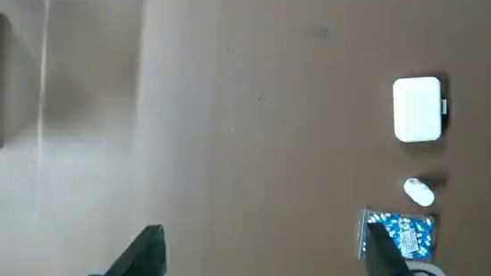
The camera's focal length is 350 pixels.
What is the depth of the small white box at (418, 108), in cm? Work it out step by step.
True size ≈ 10.6 cm
Endpoints: (418, 78), (420, 141)
Size in the image = √((420 − 418)² + (141 − 78)²) = 63 px
Depth = focal length × true size / size in the image = 350 × 10.6 / 63 = 58.9 cm
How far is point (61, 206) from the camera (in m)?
0.613
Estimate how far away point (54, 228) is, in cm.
61.7
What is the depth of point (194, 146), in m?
0.608
